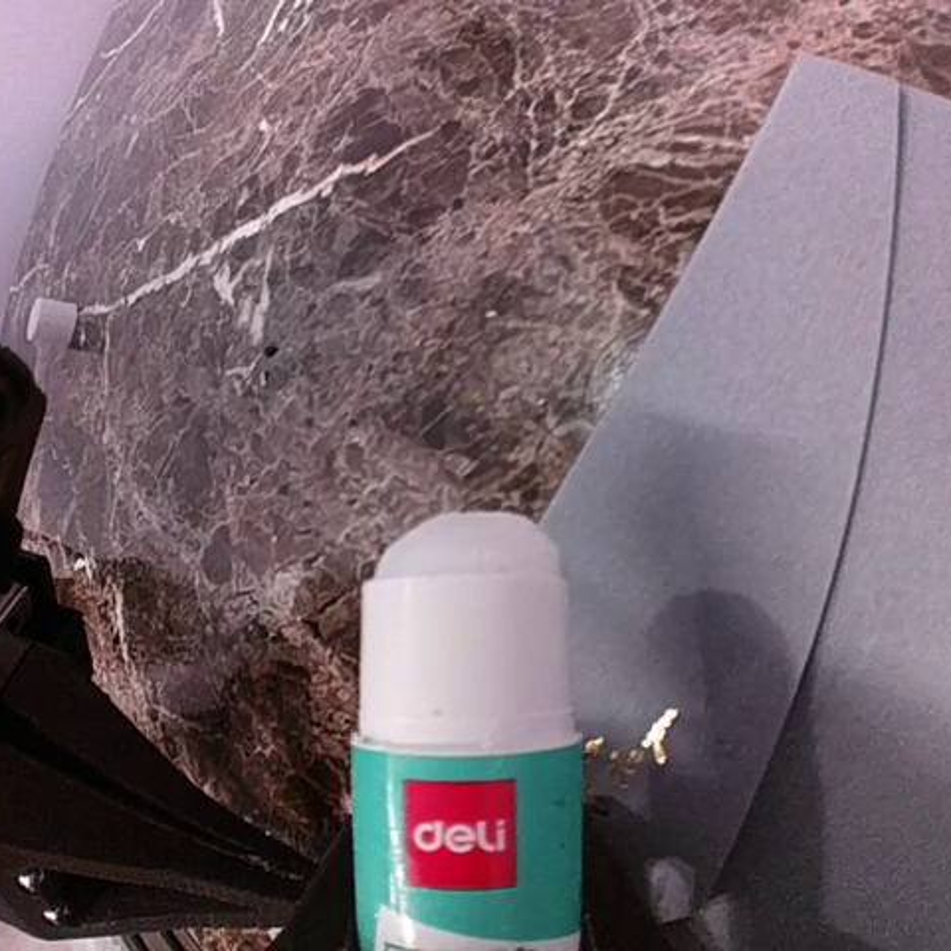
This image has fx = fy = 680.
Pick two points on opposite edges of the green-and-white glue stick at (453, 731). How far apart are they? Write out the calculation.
Physical span ~ 2.1 cm
Opposite edges: (357, 731), (575, 731)
Span in pixels = 575 - 357 = 218 px
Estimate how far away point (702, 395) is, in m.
0.092
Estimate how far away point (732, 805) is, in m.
0.081
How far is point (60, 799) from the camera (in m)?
0.100
